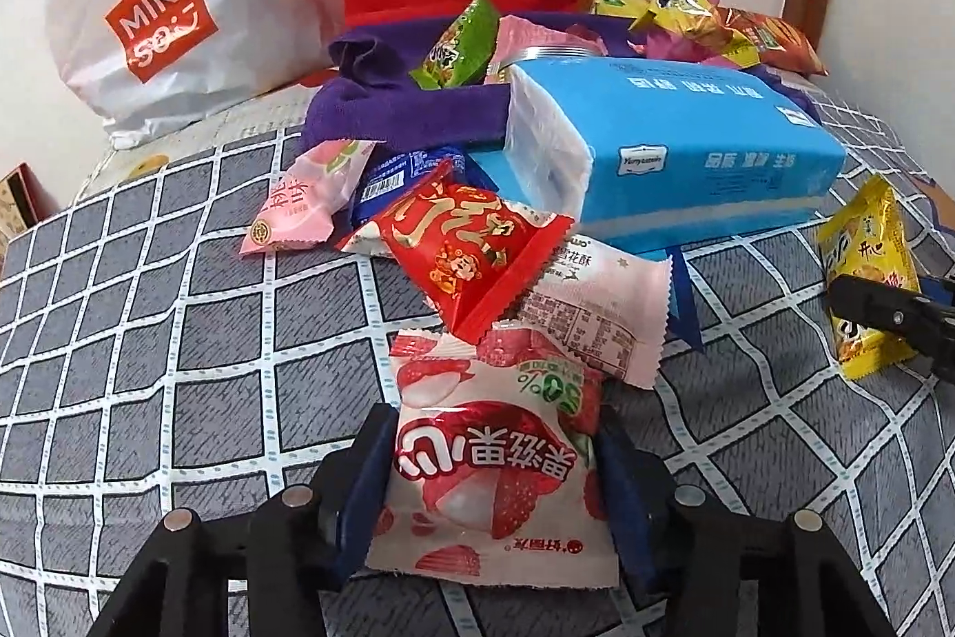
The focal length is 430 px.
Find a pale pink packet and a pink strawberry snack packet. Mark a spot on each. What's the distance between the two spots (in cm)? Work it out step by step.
Pale pink packet: pixel (596, 302), depth ≈ 13.2 cm
Pink strawberry snack packet: pixel (492, 448), depth ≈ 9.3 cm
Difference across the image ≈ 4.7 cm
Depth difference = 13.2 - 9.3 = 3.9 cm
Distance = sqrt(difference across the image^2 + depth difference^2) = sqrt(4.7^2 + 3.9^2) = 6.1 cm
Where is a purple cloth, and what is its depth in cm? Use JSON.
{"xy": [397, 110], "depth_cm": 18.1}
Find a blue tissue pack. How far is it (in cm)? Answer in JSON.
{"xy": [678, 151], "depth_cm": 12.6}
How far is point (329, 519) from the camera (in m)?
0.069
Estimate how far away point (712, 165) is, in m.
0.134
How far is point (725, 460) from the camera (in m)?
0.109
